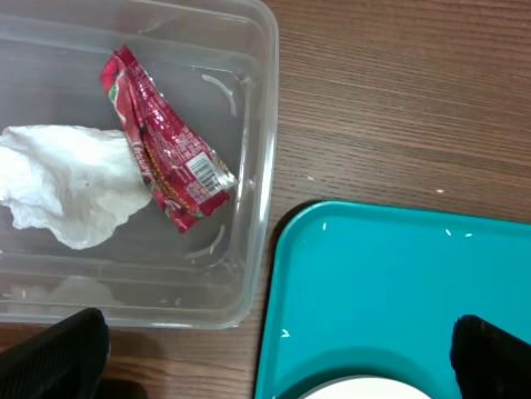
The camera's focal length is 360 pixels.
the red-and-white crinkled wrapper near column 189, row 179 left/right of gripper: left
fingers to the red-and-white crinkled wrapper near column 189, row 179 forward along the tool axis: 0.19 metres
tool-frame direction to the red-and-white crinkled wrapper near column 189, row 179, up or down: down
